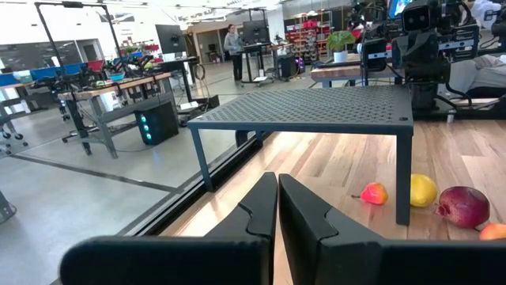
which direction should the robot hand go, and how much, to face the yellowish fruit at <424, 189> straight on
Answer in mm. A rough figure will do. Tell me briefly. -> Just 218 mm right and 119 mm down.
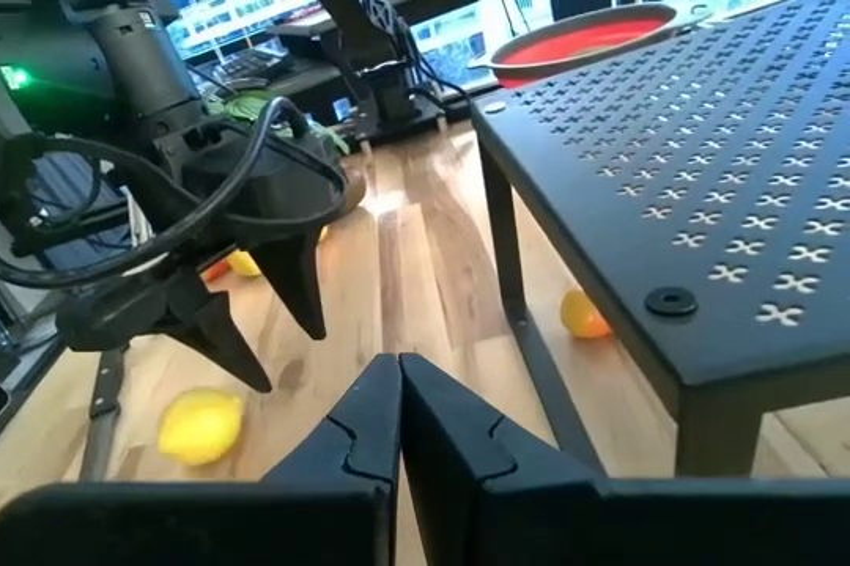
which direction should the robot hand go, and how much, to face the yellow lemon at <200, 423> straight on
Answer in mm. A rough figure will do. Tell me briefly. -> Just 103 mm left and 130 mm down.
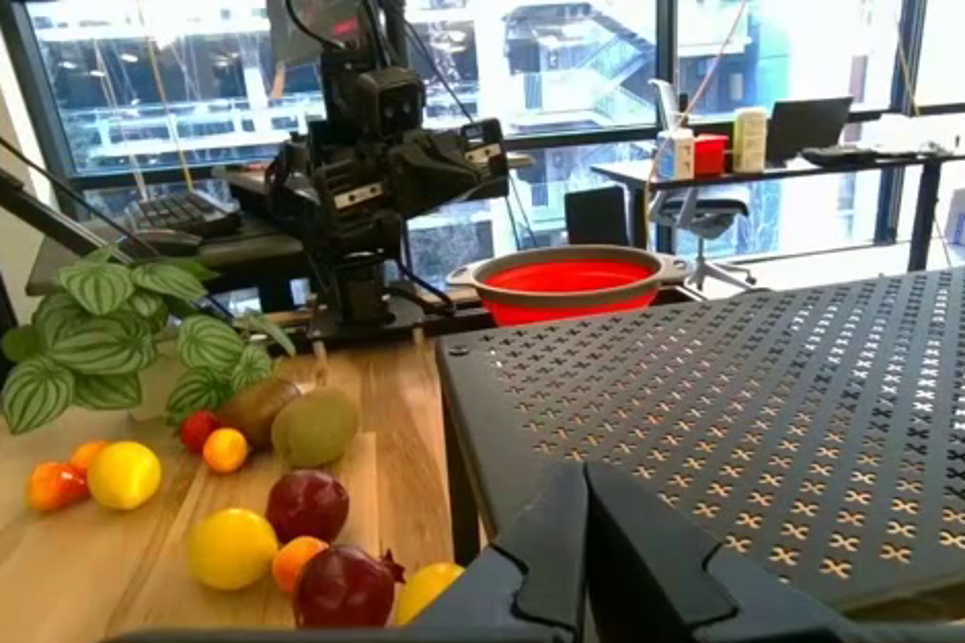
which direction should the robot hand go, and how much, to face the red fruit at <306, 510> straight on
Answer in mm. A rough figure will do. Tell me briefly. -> Just 145 mm left and 161 mm down.
